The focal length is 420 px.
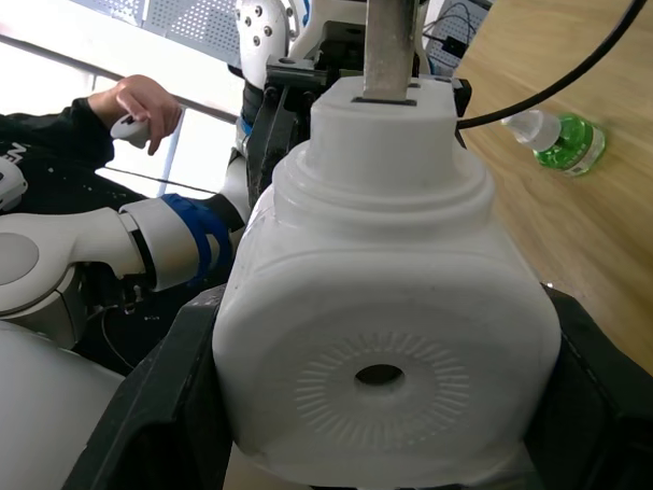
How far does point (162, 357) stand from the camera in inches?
2.64

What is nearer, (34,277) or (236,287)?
(236,287)

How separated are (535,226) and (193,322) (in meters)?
0.380

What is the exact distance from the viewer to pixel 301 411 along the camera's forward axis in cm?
7.5

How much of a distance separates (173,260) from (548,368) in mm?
255

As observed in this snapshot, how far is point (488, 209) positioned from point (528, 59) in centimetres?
47.2

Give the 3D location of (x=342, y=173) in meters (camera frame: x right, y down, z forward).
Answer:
(0.002, -0.010, 0.062)

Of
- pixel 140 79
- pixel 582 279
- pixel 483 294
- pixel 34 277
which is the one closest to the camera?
pixel 483 294

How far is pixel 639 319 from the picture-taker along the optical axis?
0.274 metres

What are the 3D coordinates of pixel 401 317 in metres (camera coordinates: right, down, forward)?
(0.011, 0.011, 0.062)

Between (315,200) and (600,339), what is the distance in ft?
0.169

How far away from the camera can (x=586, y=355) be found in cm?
6.4

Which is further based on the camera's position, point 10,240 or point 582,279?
point 582,279

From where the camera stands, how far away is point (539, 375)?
0.068m

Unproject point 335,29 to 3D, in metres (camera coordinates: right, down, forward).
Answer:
(0.003, -0.087, 0.168)

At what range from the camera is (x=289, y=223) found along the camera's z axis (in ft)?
0.222

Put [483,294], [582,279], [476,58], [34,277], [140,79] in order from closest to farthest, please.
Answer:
[483,294] < [34,277] < [582,279] < [476,58] < [140,79]

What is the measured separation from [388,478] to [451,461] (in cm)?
1.4

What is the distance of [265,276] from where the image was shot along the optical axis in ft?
0.199

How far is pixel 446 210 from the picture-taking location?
0.062 m

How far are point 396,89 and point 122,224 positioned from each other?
0.808ft

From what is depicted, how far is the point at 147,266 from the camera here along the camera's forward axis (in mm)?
275

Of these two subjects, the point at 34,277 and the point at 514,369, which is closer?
the point at 514,369
